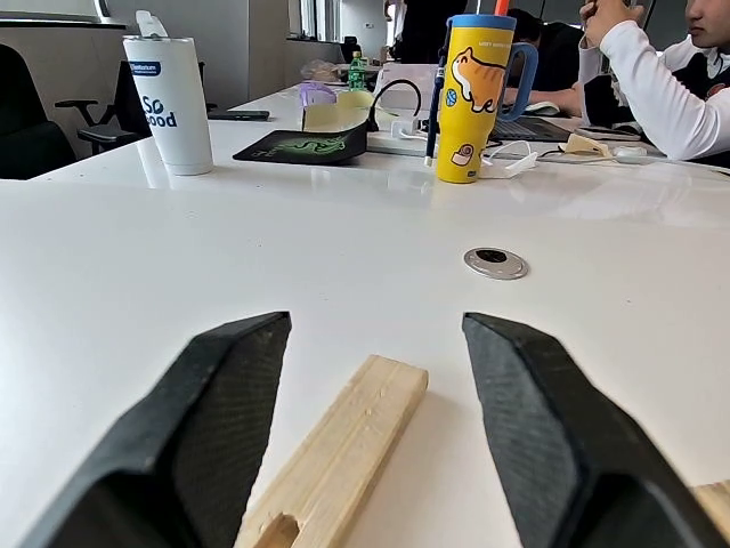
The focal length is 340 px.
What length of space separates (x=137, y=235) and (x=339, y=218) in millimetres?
206

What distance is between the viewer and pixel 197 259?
1.019ft

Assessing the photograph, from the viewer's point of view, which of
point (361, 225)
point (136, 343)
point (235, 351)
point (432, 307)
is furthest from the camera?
point (361, 225)

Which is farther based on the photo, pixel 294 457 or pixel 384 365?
pixel 384 365

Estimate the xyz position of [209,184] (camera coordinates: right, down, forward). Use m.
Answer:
(-0.230, -0.161, 0.487)

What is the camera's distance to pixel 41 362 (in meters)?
0.204

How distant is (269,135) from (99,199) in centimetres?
43.9

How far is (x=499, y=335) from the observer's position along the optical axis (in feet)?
0.256

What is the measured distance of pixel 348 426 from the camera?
0.155 meters

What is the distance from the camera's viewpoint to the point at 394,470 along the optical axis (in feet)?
0.526

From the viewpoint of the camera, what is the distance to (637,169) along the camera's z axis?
0.659 metres

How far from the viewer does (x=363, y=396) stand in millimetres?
169

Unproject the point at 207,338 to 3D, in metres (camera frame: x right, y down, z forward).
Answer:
(-0.035, 0.008, 0.073)

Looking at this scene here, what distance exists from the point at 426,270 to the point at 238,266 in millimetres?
167

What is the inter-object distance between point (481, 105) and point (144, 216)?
0.452m

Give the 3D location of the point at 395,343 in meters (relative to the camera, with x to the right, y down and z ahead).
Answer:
(0.015, 0.030, 0.232)

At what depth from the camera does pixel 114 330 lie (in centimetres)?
23.0

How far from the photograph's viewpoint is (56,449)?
161 millimetres

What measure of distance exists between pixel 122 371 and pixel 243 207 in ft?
0.874

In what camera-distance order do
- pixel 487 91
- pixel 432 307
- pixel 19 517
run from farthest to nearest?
pixel 487 91
pixel 432 307
pixel 19 517

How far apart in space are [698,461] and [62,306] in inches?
15.74

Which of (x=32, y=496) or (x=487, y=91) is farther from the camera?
(x=487, y=91)

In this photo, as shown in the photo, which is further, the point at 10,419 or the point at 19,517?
the point at 10,419
